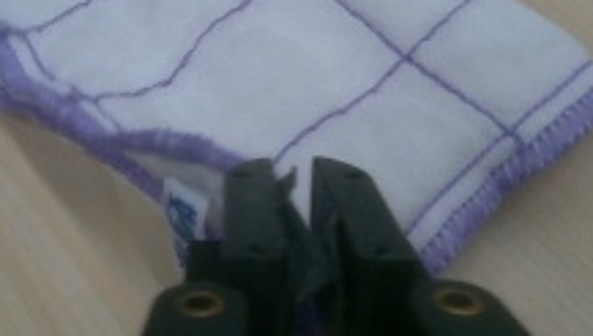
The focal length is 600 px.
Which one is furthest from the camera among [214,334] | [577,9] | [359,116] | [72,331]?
[577,9]

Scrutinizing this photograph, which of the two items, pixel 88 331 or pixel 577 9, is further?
pixel 577 9

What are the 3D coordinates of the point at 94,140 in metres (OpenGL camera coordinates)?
(-0.053, 0.007, -0.152)

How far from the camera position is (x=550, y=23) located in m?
0.173

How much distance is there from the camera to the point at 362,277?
0.075 metres

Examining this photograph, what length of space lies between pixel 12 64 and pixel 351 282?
0.435ft

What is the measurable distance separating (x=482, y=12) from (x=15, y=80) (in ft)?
0.442

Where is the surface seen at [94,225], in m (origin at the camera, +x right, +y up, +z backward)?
(-0.054, -0.015, -0.154)

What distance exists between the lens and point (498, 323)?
0.067 metres

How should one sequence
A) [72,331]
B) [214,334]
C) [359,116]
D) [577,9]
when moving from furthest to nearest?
[577,9]
[359,116]
[72,331]
[214,334]

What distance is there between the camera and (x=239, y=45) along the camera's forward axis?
0.175m

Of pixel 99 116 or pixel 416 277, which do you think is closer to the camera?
pixel 416 277

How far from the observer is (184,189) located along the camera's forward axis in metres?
0.130

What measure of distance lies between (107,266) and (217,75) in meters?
0.062

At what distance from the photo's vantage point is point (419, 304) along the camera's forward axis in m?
0.070

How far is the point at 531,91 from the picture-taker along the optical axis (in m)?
0.163

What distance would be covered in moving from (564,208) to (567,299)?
2.4 cm

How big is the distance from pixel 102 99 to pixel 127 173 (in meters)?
0.024

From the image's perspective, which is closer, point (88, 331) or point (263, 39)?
point (88, 331)

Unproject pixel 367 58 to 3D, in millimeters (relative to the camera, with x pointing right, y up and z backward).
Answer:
(20, 31, -172)

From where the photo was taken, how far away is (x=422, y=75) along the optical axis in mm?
168

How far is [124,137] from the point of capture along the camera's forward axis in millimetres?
145

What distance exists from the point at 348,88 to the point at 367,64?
10 millimetres
